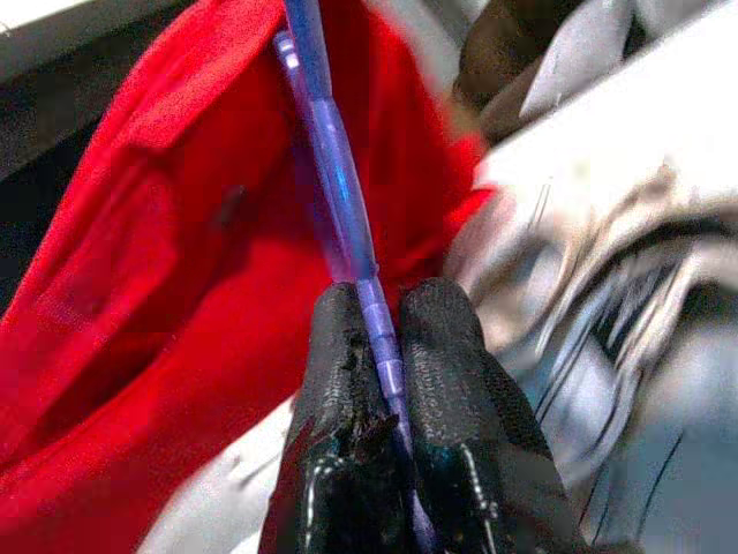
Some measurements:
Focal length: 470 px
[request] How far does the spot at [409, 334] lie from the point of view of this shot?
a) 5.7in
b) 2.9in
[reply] b) 2.9in
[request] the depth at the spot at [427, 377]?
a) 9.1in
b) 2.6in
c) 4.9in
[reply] b) 2.6in
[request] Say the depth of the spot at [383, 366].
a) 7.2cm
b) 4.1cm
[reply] a) 7.2cm
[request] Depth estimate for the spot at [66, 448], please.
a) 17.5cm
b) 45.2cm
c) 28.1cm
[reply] a) 17.5cm
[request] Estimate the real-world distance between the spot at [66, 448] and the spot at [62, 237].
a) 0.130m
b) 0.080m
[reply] b) 0.080m
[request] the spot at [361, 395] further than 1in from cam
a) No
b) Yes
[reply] b) Yes
